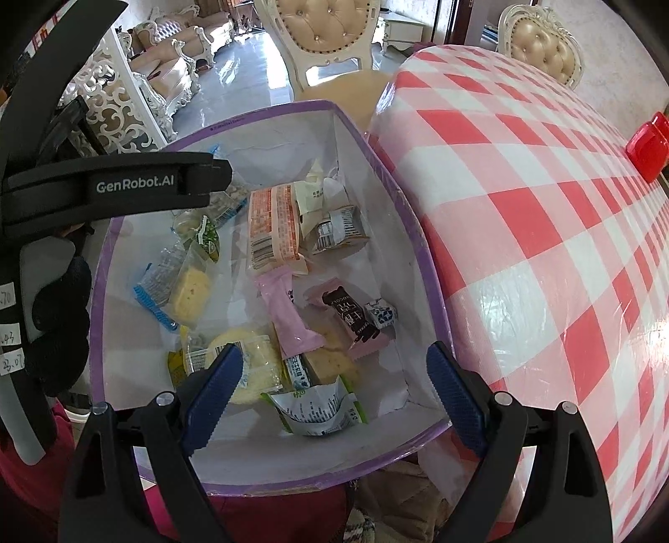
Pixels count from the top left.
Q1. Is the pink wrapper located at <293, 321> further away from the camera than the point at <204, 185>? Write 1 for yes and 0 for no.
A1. 1

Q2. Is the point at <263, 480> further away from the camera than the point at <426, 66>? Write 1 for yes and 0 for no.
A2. 0

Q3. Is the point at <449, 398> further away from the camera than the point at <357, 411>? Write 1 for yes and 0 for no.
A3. 0

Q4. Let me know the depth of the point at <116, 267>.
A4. About 6.8 inches

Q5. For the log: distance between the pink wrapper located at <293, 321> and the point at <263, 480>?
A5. About 5.1 inches

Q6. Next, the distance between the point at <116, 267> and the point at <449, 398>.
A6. About 10.6 inches

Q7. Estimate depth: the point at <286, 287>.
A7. About 8.9 inches

